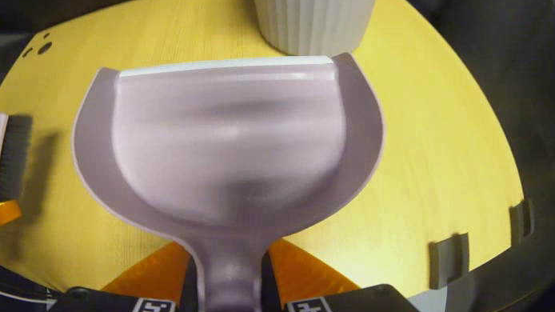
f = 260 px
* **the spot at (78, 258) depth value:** 24.3 cm
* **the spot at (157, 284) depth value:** 8.6 cm
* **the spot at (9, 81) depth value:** 33.1 cm
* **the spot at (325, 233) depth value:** 27.0 cm
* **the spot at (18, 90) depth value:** 32.5 cm
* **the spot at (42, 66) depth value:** 34.9 cm
